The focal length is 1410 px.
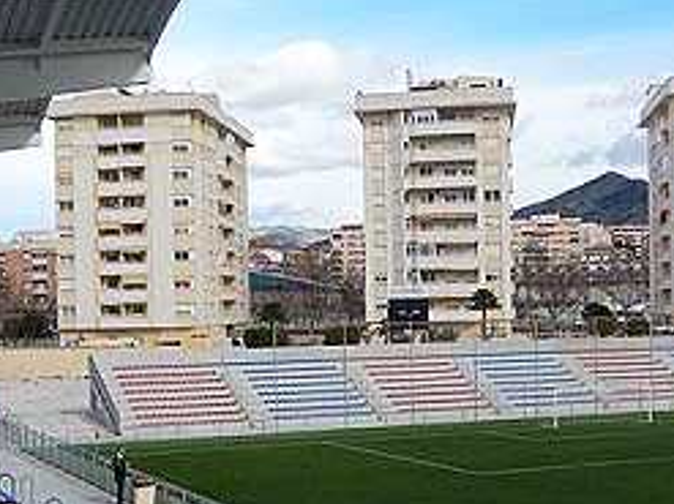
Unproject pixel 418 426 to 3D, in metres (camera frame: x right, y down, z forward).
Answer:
(3.08, 6.65, 53.68)

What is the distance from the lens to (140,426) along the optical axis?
51.5 m

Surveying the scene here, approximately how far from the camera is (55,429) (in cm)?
5151

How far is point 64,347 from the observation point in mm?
66795

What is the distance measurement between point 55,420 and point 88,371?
6.50 meters

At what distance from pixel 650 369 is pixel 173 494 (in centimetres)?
4354

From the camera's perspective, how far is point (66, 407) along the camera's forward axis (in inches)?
2211

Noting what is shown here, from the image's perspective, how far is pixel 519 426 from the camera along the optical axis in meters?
52.2

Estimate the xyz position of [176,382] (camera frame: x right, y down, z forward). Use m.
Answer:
(-6.54, 5.32, 56.61)

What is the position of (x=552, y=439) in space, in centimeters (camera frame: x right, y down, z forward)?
(693, 610, 4601)

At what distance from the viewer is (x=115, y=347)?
6737 cm

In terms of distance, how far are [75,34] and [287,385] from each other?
133 ft

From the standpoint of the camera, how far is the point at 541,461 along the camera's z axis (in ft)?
129

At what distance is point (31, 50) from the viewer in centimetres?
1914

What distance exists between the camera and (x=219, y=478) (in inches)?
1430

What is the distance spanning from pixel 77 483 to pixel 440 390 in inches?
1253
